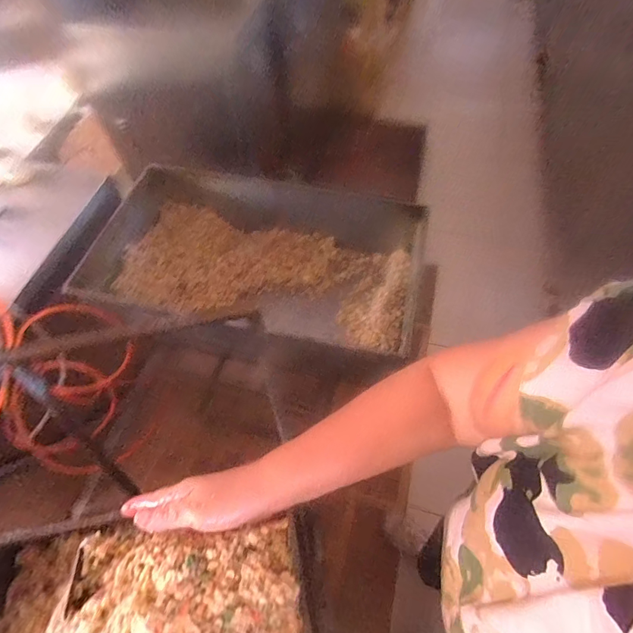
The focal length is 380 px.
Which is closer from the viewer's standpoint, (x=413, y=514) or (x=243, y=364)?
(x=243, y=364)

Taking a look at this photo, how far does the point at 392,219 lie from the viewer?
3.338ft

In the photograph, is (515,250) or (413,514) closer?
(515,250)

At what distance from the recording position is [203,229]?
1.082 metres

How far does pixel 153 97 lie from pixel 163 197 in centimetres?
37.6

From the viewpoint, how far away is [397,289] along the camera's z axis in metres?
1.028

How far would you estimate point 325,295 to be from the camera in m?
1.044

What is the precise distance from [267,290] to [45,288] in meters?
0.582

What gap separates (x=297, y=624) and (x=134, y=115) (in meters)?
1.362

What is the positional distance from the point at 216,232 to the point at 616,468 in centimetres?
103.8

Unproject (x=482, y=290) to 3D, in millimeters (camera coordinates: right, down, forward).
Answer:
(487, -76, 1127)

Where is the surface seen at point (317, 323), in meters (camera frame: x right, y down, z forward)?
(0.004, 0.018, 1.012)

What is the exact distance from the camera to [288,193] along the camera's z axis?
3.505 feet

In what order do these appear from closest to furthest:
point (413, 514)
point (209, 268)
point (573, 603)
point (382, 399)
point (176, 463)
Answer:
point (573, 603) < point (382, 399) < point (176, 463) < point (209, 268) < point (413, 514)

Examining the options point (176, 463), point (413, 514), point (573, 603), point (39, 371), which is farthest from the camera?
point (413, 514)

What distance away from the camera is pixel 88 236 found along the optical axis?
106.1cm

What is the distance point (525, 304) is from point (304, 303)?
63.1 centimetres

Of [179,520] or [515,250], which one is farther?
[515,250]

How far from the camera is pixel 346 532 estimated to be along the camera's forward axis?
1139mm

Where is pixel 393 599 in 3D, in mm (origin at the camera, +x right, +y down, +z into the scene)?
(212, 777, 1053)

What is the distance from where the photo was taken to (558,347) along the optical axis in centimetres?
26.3

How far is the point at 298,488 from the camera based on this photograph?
0.359m

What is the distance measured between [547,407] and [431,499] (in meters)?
1.096
